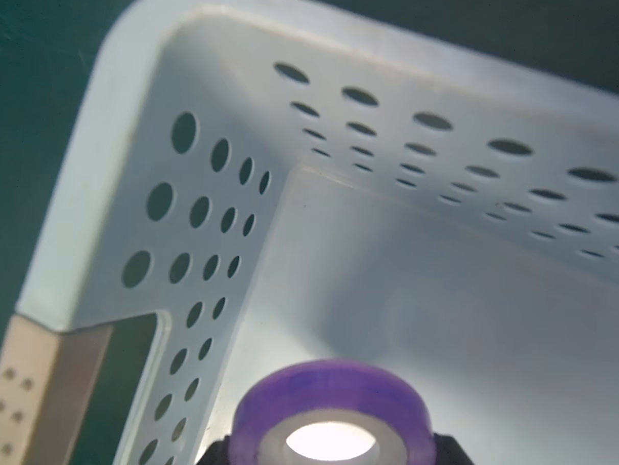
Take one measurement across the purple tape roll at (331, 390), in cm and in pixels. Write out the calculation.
Physical size ≈ 4.8 cm
Edges: (231, 436), (432, 436)
Apparent size = 432 - 231 = 201 px
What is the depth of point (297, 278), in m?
0.139
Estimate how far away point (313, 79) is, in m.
0.074
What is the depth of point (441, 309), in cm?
13.2
